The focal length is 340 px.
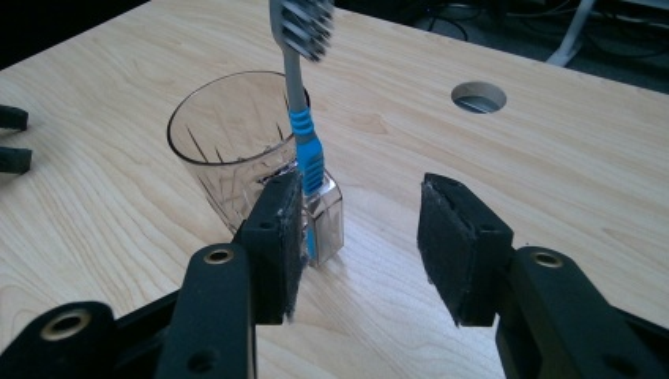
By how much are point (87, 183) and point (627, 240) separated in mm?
425

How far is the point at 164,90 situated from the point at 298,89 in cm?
33.2

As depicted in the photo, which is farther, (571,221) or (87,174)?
(87,174)

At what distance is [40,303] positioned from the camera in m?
0.237

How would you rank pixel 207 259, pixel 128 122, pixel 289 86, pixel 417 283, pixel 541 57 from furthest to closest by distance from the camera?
pixel 541 57 > pixel 128 122 > pixel 417 283 > pixel 289 86 > pixel 207 259

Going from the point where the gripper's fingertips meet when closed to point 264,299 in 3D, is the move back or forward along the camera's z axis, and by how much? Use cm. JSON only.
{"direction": "back", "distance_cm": 3.4}

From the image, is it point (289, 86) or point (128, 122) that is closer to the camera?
point (289, 86)

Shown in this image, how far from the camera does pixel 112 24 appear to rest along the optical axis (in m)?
0.523

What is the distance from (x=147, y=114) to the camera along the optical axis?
1.195 feet

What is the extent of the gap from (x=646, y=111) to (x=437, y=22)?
5.313ft

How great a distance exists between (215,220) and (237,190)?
0.345 feet

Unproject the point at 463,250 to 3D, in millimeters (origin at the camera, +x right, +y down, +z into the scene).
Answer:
(29, 13, 77)

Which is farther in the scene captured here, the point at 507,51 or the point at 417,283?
the point at 507,51

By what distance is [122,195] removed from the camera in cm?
29.5

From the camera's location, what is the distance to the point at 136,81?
0.411 meters

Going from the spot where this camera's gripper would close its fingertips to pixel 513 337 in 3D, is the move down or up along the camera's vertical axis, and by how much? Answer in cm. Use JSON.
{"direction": "down", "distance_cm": 2.1}

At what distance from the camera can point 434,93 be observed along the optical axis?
334 mm

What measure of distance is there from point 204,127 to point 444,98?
0.225 metres

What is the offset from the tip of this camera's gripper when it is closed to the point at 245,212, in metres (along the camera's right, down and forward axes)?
(-0.058, 0.004, 0.078)

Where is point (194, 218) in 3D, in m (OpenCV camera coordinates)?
(-0.109, 0.022, 0.269)

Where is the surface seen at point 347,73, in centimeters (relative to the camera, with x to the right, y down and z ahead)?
(1.6, -12.7, 37.2)

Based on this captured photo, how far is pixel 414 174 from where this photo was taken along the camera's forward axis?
274 millimetres

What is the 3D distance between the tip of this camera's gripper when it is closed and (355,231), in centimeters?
13.6

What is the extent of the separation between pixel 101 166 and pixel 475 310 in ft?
1.155

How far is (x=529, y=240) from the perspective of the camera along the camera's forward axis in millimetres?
227

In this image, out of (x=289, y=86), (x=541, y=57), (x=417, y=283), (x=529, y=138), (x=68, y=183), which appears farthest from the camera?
(x=541, y=57)

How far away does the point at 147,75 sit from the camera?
0.417 metres
